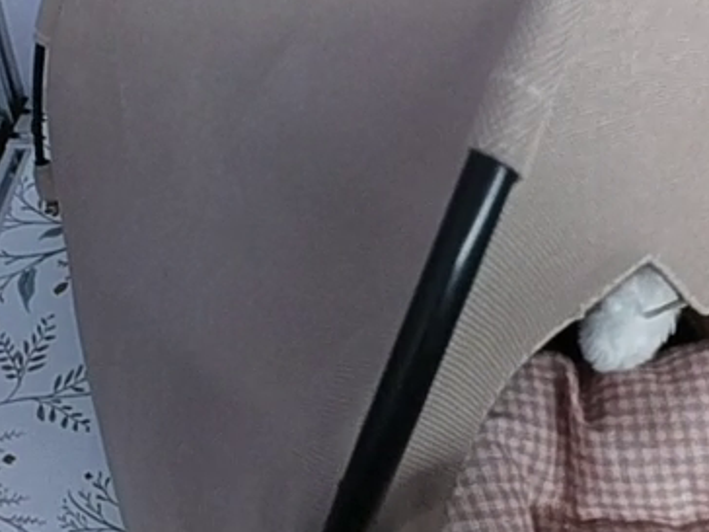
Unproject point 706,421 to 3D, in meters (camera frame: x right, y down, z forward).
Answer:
(0.129, 0.058, 0.217)

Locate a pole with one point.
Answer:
[384, 443]

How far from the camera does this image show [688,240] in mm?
119

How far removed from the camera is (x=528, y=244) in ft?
0.321

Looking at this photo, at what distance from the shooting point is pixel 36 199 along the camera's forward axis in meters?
0.428

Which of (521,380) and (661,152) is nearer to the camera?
(661,152)

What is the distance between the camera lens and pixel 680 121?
0.345ft

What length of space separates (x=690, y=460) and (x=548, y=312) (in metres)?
0.154

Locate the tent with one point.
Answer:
(322, 102)

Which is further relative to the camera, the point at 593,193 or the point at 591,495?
the point at 591,495

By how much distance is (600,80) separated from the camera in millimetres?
93

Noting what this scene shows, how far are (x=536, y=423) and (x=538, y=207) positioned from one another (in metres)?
0.166

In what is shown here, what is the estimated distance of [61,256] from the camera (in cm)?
40.2

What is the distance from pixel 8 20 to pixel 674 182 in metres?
0.512

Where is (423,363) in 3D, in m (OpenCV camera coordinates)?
(0.008, 0.012, 0.080)

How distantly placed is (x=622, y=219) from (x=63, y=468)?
317 millimetres

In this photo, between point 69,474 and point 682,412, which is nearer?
point 682,412

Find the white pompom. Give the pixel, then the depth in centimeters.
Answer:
(624, 324), 22.9 centimeters

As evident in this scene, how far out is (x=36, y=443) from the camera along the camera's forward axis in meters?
0.328

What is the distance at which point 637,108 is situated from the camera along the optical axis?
99 mm
